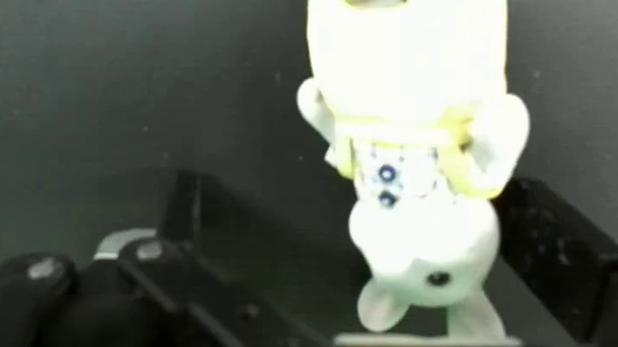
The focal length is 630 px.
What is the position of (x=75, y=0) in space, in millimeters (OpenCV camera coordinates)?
(-54, -40, 139)

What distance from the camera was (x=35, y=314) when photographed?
0.313 feet

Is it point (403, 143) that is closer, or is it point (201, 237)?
point (403, 143)

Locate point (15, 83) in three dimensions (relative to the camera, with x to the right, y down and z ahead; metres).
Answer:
(-0.072, -0.022, 0.147)

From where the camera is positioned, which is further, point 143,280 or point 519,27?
point 519,27

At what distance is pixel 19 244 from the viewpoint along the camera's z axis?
166 mm

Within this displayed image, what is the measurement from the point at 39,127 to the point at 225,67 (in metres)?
0.050

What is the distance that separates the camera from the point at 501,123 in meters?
0.121

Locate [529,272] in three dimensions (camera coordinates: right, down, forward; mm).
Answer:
(51, 23, 156)

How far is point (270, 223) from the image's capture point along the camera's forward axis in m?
0.168

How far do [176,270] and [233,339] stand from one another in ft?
0.091

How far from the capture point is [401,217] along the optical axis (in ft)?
0.441

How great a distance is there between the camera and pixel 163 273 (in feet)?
0.361

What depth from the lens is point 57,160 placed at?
0.513 ft

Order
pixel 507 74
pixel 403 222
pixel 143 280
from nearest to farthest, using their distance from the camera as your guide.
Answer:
pixel 143 280 < pixel 403 222 < pixel 507 74

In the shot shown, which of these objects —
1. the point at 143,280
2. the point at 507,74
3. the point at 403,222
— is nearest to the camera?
the point at 143,280

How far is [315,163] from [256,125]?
18 millimetres

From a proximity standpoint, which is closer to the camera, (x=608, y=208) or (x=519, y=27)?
(x=519, y=27)

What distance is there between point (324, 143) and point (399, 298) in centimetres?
4.1

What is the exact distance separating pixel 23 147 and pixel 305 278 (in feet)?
0.272

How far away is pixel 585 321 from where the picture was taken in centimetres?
13.7

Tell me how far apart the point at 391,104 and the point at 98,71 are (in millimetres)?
72

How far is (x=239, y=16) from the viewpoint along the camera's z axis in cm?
14.4
